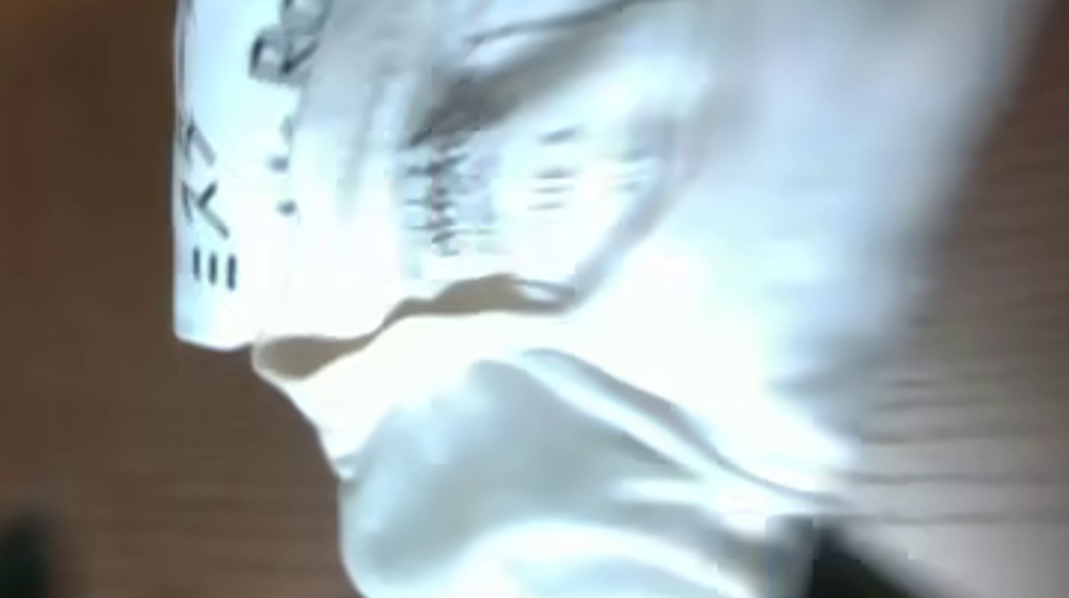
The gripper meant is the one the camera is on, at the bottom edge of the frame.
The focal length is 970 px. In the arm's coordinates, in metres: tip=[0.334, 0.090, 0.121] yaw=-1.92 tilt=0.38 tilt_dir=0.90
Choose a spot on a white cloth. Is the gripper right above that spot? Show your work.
White cloth: pixel (582, 165)
Spot straight below the gripper: (599, 292)
Offset right in the picture ≈ -0.005 m
Offset up in the picture ≈ 0.022 m
Picture right, in the arm's axes = (cos(yaw), sin(yaw)) = (cos(-1.92), sin(-1.92)) = (-0.342, -0.940)
Picture up, in the arm's axes = (-sin(yaw), cos(yaw)) = (0.940, -0.342)
Move = offset right × picture right + offset up × picture up = -0.005 × (-0.342, -0.940) + 0.022 × (0.940, -0.342) = (0.022, -0.003) m
New position = tip + move = (0.334, 0.090) + (0.022, -0.003) = (0.356, 0.087) m
Length of the move = √(0.022² + (-0.003)²) = 0.022 m
Lined up (within 0.02 m)? 0.022 ≥ 0.02, so no
